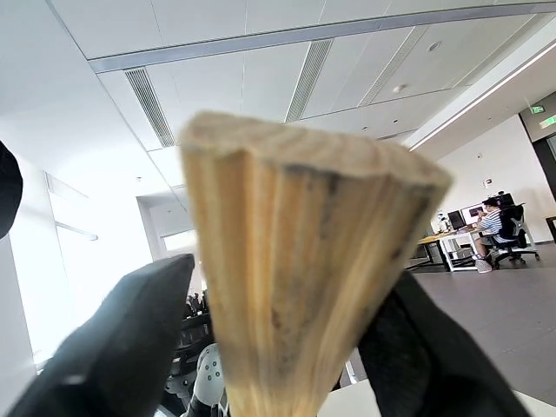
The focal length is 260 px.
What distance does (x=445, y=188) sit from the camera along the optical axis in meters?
0.06

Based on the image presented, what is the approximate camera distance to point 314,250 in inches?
2.40

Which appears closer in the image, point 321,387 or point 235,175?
point 235,175

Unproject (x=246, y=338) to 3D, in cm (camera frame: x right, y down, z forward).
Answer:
(-0.7, 2.9, 7.2)

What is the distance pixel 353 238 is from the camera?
61 mm

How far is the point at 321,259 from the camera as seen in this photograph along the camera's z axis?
0.06 metres

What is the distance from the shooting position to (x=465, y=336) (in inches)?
2.27

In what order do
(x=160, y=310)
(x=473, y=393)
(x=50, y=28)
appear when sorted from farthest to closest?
(x=50, y=28), (x=160, y=310), (x=473, y=393)

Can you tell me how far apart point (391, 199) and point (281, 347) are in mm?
47

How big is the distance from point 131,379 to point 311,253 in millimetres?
52

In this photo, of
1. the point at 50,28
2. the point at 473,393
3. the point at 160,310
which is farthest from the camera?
the point at 50,28

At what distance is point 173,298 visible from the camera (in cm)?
7.8

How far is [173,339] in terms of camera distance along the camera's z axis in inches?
3.03

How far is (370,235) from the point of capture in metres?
0.06

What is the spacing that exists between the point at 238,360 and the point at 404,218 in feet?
0.20

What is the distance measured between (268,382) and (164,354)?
3.1 centimetres

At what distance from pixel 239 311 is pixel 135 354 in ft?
0.09

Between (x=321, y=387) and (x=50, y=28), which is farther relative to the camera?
(x=50, y=28)

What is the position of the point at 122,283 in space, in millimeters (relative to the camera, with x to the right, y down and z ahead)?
(-40, 14, 70)

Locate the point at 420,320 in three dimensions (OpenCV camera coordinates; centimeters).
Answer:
(3.4, 2.0, 6.0)

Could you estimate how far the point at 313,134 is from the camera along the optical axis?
0.211 feet

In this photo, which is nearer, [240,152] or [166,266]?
[240,152]

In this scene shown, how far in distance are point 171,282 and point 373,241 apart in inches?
2.24
